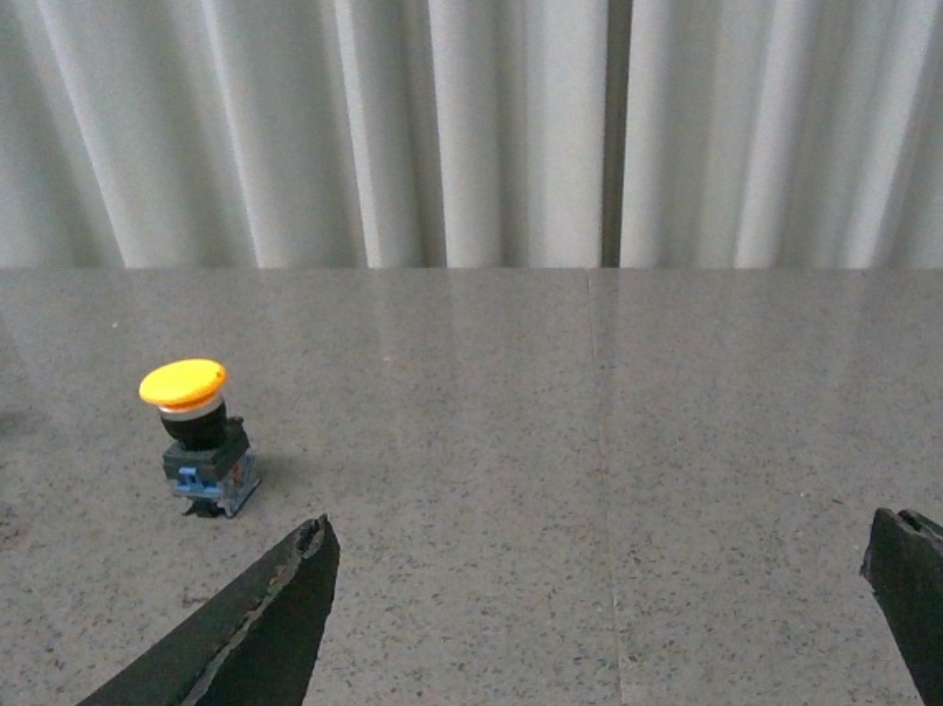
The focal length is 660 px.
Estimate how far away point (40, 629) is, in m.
0.286
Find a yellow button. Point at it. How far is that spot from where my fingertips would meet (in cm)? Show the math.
Where the fingertips would meet: at (582, 534), depth ~ 10.0 cm
Yellow button: at (182, 386), depth ~ 31.9 cm
Ahead = object depth - fingertip depth = 31.9 - 10.0 = 21.9 cm
Right of the fingertips ~ -17.7 cm
Down from the fingertips ~ -2.3 cm
Distance = sqrt(ahead**2 + right**2 + down**2) = sqrt(21.9**2 + (-17.7)**2 + (-2.3)**2) = 28.3 cm
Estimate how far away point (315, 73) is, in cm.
61.7
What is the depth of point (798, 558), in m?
0.317
